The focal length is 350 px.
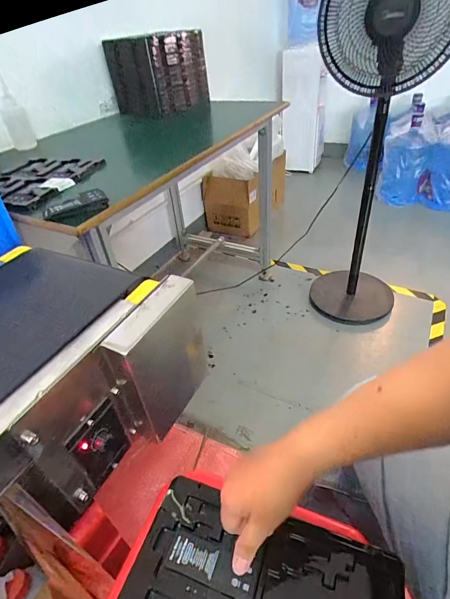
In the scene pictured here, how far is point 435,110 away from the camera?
192.5 centimetres

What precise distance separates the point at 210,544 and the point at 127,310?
286mm

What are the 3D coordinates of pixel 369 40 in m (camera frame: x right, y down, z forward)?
(0.367, -0.661, 0.896)

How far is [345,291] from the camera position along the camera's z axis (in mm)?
1457

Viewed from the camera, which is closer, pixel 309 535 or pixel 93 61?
pixel 309 535

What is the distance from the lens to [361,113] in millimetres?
2218

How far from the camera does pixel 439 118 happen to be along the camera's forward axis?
2.02m

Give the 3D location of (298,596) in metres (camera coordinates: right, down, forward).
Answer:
(0.076, 0.308, 0.365)

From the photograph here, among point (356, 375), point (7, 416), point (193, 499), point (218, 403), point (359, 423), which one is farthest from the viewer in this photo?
point (356, 375)

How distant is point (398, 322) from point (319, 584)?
1.19 meters

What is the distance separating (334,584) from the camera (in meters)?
0.37

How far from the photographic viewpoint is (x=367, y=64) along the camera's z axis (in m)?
0.91

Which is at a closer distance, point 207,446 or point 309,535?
point 309,535

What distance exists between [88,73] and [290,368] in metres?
1.26

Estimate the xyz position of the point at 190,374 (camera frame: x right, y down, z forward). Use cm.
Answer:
(-12.2, 26.6, 125.4)

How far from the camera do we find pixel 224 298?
5.028ft

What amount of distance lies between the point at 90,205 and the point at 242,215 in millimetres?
1370

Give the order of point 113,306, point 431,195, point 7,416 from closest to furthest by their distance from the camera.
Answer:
1. point 7,416
2. point 113,306
3. point 431,195

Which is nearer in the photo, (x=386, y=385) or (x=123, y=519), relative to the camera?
(x=386, y=385)

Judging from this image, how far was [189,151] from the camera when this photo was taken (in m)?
1.39

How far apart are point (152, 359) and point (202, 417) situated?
0.27 m

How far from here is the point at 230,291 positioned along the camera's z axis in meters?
1.55

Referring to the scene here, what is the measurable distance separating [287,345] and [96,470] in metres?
1.08
